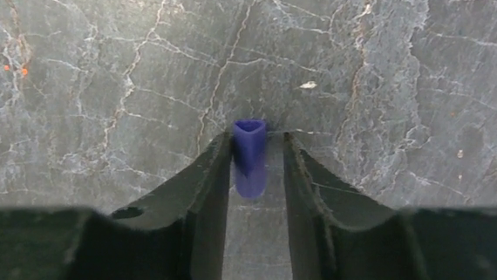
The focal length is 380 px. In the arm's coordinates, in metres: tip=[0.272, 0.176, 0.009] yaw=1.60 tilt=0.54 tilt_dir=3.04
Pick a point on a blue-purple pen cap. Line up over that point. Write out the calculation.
Blue-purple pen cap: pixel (249, 156)
Where the gripper would land: (255, 138)
Offset right in the image ~ -0.002 m
Offset up in the image ~ -0.004 m
Image right, in the arm's axes = (cos(yaw), sin(yaw)) = (cos(1.60), sin(1.60)) = (-0.029, 1.000)
Image up, in the arm's axes = (-sin(yaw), cos(yaw)) = (-1.000, -0.029)
Move = offset right * image right + offset up * image up = -0.002 * (-0.029, 1.000) + (-0.004) * (-1.000, -0.029) = (0.004, -0.002) m
Goal = tip + move = (0.272, 0.176) + (0.004, -0.002) = (0.276, 0.174) m
Length of the move = sqrt(0.004**2 + (-0.002)**2) = 0.004 m
Lined up to begin with (within 0.02 m)? 0.004 < 0.02, so yes
